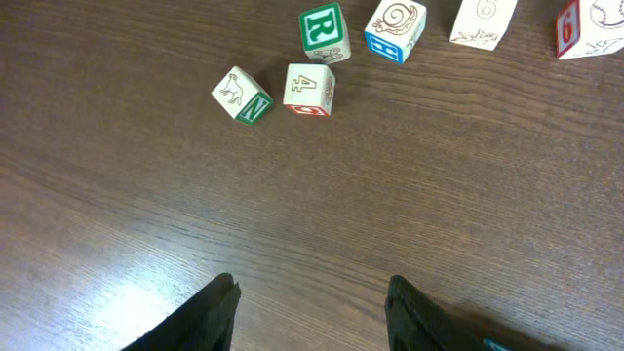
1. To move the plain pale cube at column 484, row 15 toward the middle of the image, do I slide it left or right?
Left
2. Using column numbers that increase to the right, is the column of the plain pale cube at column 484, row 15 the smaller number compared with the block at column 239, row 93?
No
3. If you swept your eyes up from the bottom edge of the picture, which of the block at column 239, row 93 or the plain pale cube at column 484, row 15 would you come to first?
The block
